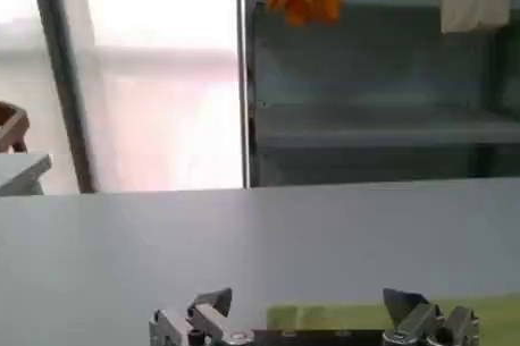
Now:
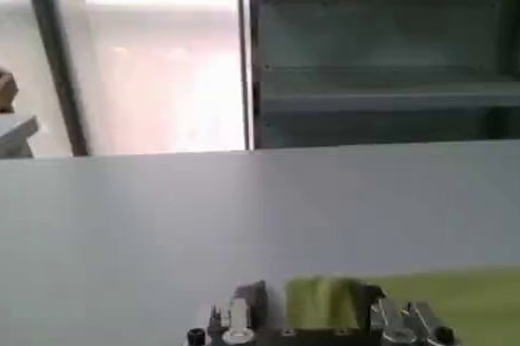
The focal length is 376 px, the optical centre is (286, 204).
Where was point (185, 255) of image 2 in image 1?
[178, 282]
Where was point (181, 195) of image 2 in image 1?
[177, 230]
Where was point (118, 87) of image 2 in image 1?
[124, 122]
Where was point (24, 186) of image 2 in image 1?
[40, 221]
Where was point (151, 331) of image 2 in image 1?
[147, 345]
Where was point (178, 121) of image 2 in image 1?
[180, 154]
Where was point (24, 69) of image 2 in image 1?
[36, 106]
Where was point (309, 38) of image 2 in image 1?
[304, 77]
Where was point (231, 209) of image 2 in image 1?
[220, 242]
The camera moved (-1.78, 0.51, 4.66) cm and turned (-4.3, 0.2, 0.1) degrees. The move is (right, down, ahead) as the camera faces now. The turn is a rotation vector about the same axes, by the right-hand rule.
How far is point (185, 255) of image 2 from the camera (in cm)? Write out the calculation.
Same point in image 1: (178, 282)
Lens distortion: small
With the camera's turn undone = (178, 282) rotated by (4.3, -0.2, -0.1) degrees = (178, 253)
Shift in x = 178 - 185 = -7 px, too small to triangulate
Depth by eye ≈ 24.4 cm
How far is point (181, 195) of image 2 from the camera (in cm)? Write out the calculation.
Same point in image 1: (177, 230)
Lens distortion: small
With the camera's turn undone = (177, 230) rotated by (4.3, -0.2, -0.1) degrees = (176, 202)
Shift in y = 202 - 195 = 7 px, too small to triangulate
Depth by eye ≈ 31.3 cm
